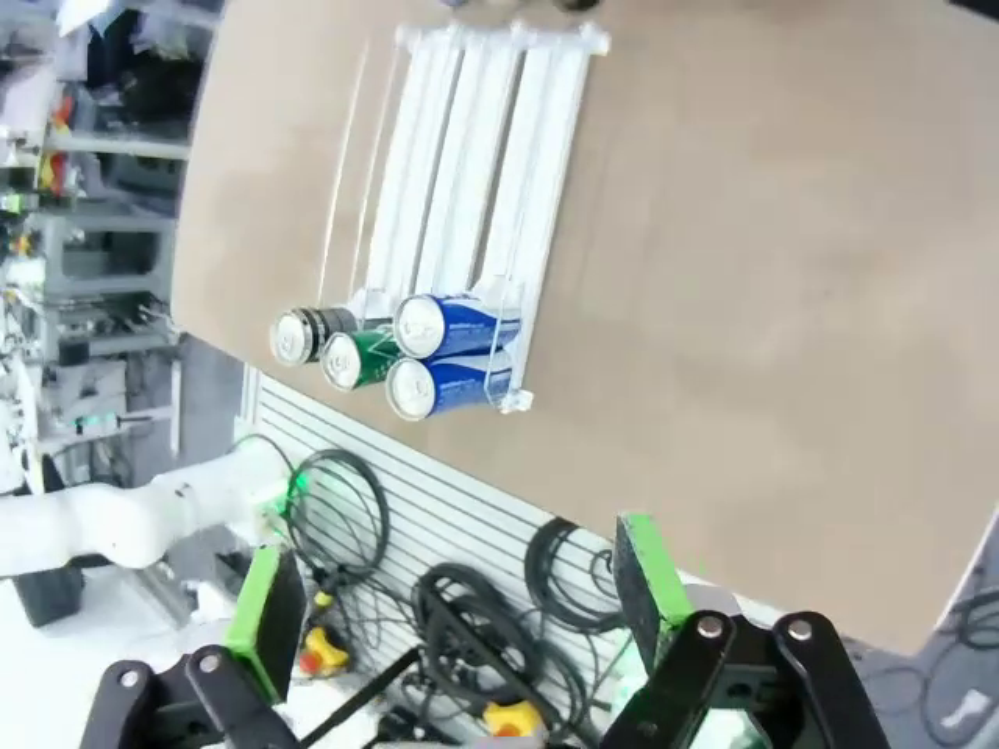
- In the real world, how wide is the blue can @ [434, 326]?
- Roughly 48 mm.
- Find the distance between the green can @ [359, 359] and the camera.
- 487 mm or so.
